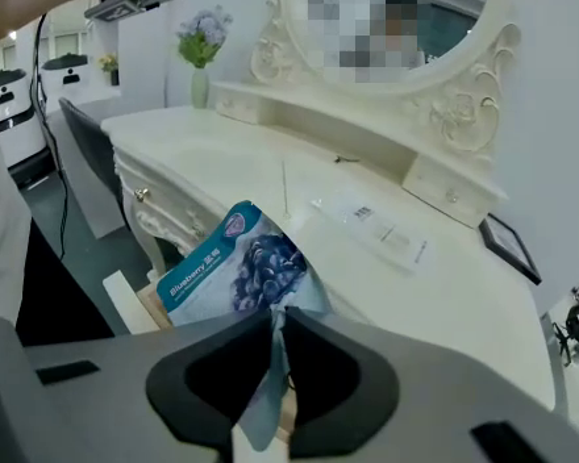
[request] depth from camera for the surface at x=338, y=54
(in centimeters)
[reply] 36.6 centimeters.
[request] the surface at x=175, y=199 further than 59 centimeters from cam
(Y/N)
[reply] N.
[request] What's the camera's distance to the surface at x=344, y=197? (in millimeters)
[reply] 270 millimeters.
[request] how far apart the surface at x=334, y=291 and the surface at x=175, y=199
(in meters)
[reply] 0.277 meters.
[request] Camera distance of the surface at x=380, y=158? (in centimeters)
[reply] 43.0 centimeters.
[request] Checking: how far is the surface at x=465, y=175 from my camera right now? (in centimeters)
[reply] 26.2 centimeters.
